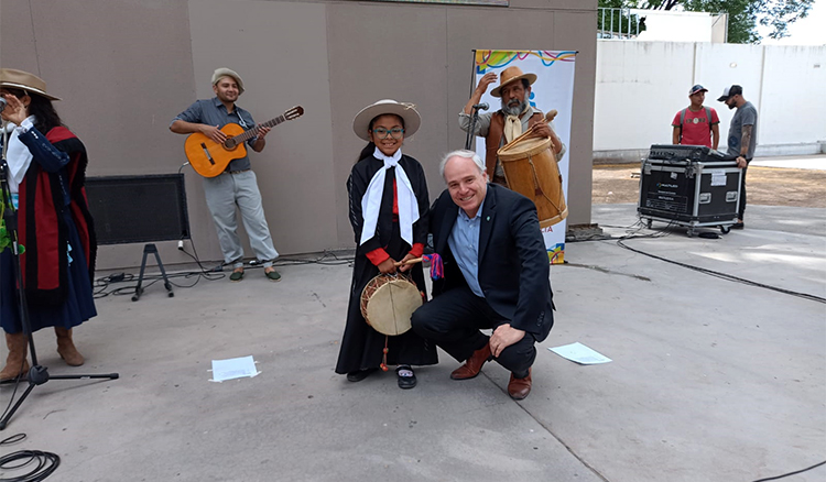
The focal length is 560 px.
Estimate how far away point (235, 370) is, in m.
3.312
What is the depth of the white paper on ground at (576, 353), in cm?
343.8
